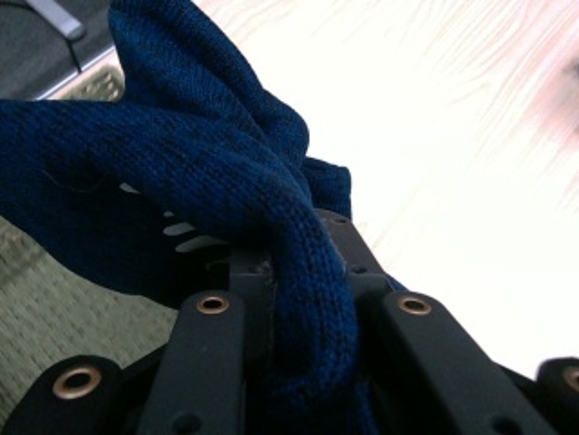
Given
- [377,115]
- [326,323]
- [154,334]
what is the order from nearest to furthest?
[326,323]
[154,334]
[377,115]

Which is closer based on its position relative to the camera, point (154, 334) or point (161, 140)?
point (161, 140)

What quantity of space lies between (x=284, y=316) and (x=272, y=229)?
0.062 feet

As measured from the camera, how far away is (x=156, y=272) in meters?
0.142

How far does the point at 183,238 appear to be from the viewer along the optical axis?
13.0cm

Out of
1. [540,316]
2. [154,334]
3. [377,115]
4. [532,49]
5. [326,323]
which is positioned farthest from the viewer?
[532,49]

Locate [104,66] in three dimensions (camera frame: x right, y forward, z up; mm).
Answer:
(-154, 312, 125)

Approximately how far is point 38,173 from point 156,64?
4.4 cm

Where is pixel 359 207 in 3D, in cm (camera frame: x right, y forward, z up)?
(7.1, 41.5, 1.0)

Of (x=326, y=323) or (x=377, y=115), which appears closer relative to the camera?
(x=326, y=323)

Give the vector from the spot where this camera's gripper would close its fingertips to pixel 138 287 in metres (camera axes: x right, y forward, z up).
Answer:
(-0.059, 0.037, -0.020)

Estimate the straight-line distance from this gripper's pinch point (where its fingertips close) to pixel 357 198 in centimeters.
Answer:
31.4

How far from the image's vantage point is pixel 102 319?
348mm

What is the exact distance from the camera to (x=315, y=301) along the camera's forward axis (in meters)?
0.077

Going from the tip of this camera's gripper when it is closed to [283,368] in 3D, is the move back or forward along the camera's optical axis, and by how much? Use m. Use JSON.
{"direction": "back", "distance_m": 0.034}

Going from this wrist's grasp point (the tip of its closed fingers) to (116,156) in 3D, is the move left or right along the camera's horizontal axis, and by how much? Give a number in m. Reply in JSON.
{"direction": "left", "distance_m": 0.038}

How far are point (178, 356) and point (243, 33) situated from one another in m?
0.501

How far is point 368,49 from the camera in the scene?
0.492 meters

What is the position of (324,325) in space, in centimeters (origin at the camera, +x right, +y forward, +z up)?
(0.7, 7.5, -2.0)

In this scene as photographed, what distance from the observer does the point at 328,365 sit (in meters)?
0.073

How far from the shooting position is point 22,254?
0.363 metres

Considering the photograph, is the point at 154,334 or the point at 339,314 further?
the point at 154,334

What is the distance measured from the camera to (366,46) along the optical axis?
1.621 feet

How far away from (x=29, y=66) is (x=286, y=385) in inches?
64.43

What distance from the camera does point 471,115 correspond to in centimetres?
46.7

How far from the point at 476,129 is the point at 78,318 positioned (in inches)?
18.21
